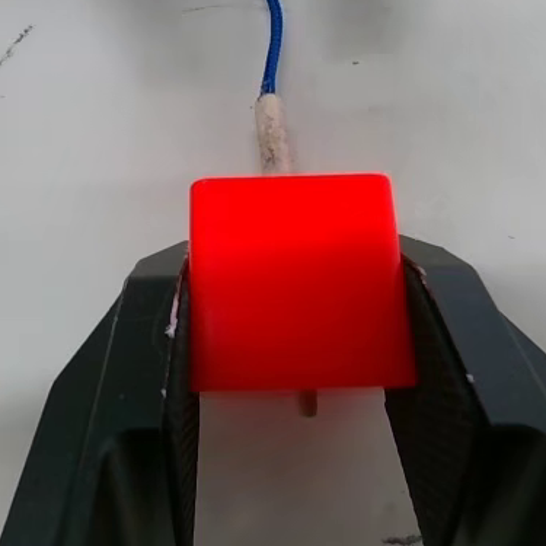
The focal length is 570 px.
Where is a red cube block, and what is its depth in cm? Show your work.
Pixel: (294, 281)
Edges: (297, 174), (304, 391)
Span in pixels = √((304 - 297)² + (391 - 174)²) = 217 px
Physical span ≈ 3.0 cm
Distance from the camera = focal length · physical span / span in pixels = 570 · 3.0 / 217 = 7.9 cm
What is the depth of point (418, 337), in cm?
7.2
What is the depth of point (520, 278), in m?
0.099
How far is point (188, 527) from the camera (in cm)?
6.8
